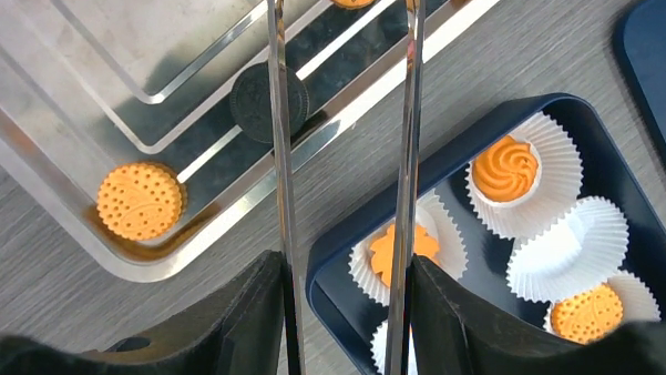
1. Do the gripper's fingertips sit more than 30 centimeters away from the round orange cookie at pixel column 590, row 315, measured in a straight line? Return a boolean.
false
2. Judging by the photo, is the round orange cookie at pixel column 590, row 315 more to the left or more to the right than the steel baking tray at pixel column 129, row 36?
right
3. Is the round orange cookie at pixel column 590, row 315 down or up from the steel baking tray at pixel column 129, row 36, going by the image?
down
